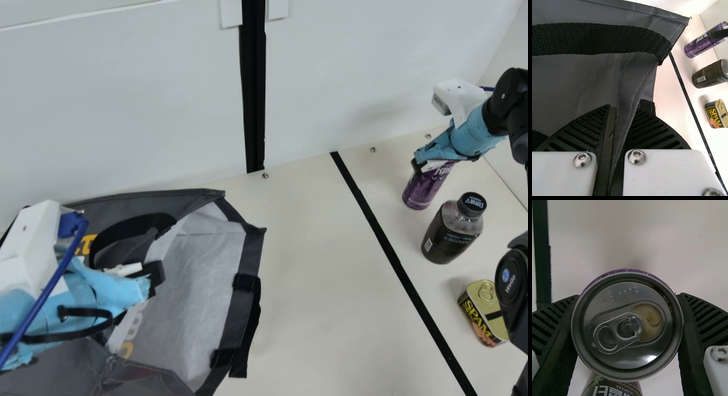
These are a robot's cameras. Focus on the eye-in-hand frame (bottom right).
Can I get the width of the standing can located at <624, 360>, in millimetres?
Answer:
54 mm
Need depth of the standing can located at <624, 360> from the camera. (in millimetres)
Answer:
90 mm
